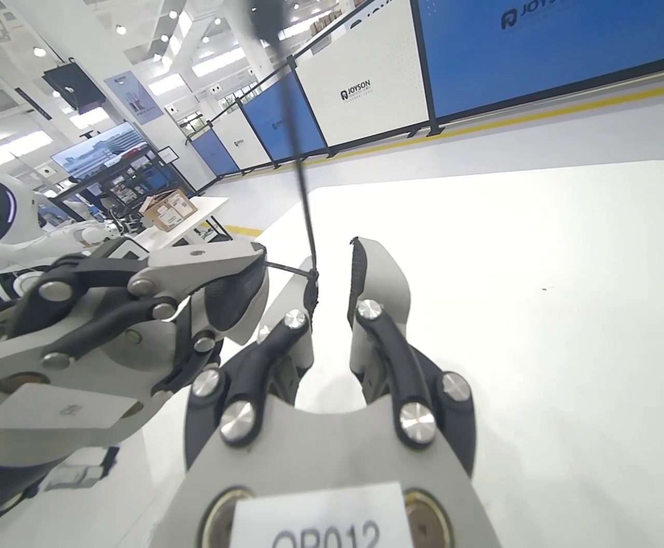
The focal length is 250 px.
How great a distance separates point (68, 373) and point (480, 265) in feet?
1.076

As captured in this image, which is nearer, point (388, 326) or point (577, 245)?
point (388, 326)

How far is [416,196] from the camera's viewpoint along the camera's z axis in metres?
0.429

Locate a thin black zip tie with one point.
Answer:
[298,155]

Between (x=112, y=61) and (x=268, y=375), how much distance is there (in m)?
4.771

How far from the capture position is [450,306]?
0.250 m

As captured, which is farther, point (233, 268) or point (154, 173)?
point (154, 173)

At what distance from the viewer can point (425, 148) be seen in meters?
1.929

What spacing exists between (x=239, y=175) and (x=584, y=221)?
453.5 centimetres

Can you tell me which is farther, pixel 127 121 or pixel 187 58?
pixel 187 58

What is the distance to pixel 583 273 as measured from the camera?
21.8 centimetres

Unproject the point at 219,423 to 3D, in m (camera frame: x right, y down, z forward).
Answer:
(-0.032, 0.044, 0.063)

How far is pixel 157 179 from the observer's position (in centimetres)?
334.9

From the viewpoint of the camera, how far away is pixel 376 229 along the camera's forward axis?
1.334 ft

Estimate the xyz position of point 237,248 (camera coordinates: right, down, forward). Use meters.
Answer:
(-0.048, -0.006, 0.117)

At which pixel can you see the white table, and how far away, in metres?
(519, 249), 0.263 metres

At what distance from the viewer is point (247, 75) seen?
4.576m

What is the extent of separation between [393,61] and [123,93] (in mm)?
3554

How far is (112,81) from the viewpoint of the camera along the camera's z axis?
117.17 inches
